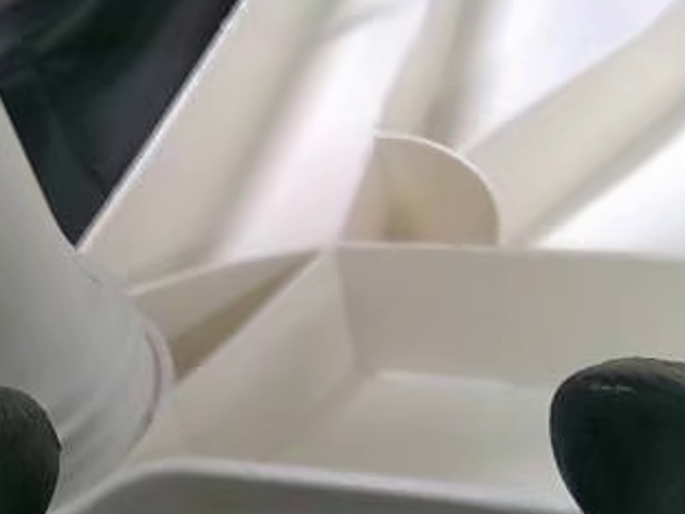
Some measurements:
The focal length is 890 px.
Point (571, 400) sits 101 millimeters from the camera.
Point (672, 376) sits 89 millimeters from the camera.
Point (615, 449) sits 90 millimeters from the camera.
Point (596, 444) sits 94 millimeters from the camera.
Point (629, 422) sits 89 millimeters from the camera.
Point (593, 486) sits 96 millimeters from the camera.
